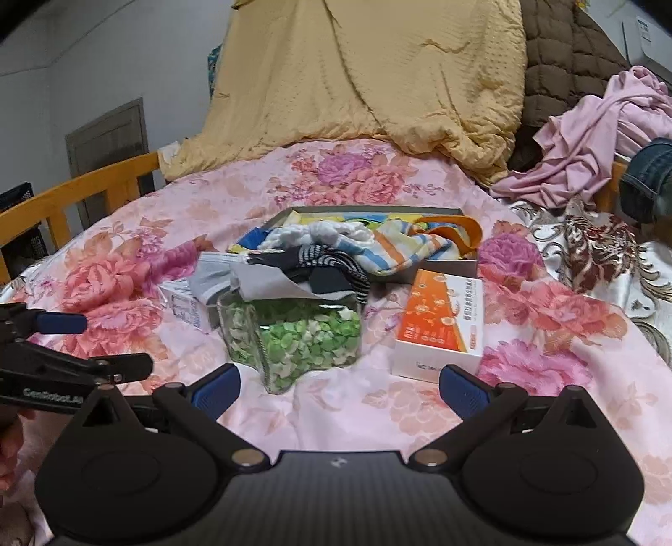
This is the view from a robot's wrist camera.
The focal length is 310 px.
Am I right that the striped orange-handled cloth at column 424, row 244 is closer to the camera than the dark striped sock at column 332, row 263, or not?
no

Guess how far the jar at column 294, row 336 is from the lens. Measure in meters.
About 0.267m.

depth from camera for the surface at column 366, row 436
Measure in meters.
0.218m from the camera.

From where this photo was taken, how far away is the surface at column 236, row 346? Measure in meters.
0.297m, roughly.

